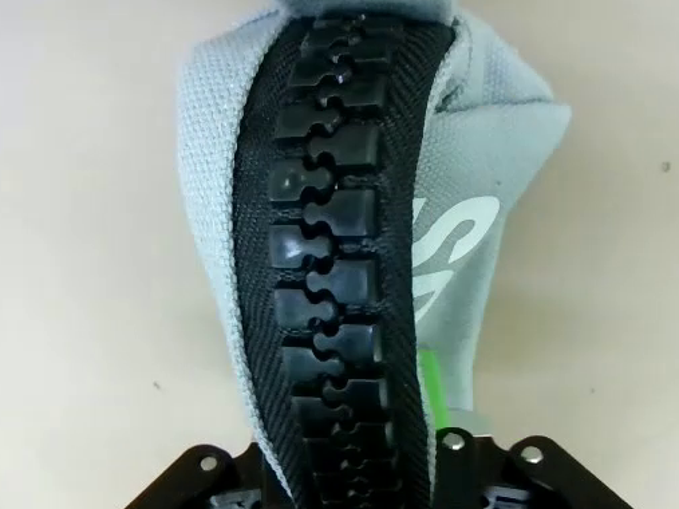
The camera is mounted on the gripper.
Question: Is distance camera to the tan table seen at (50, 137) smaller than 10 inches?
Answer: Yes.

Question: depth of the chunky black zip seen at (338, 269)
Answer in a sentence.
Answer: Its depth is about 2.5 inches.

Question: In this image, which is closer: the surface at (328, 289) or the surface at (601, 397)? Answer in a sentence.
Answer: The surface at (328, 289) sits closer.

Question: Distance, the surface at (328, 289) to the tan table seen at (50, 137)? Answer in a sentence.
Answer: It's about 5.2 inches.

